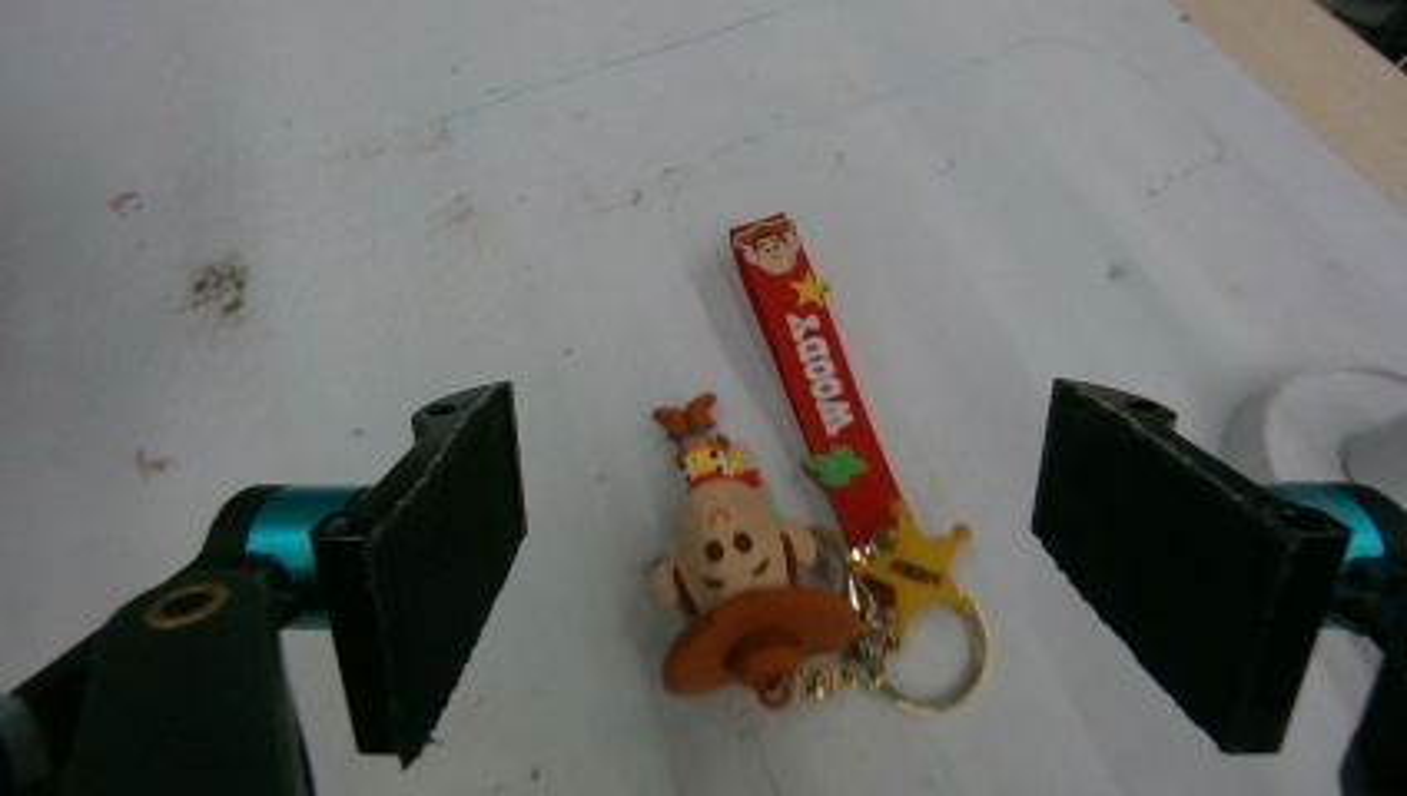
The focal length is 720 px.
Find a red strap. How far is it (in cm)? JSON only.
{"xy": [847, 465], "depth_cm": 17.3}
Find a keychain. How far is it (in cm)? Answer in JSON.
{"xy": [768, 621], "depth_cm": 14.1}
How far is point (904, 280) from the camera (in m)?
0.21
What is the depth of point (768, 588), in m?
0.14
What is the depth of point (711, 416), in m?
0.19
